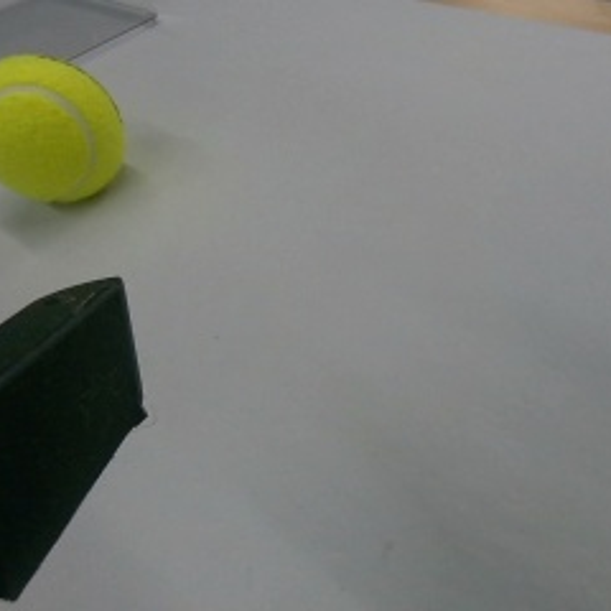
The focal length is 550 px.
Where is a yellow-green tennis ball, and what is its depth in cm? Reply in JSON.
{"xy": [39, 108], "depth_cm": 23.3}
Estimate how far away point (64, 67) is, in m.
0.247
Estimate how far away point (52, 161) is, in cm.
24.2
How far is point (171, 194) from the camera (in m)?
0.274
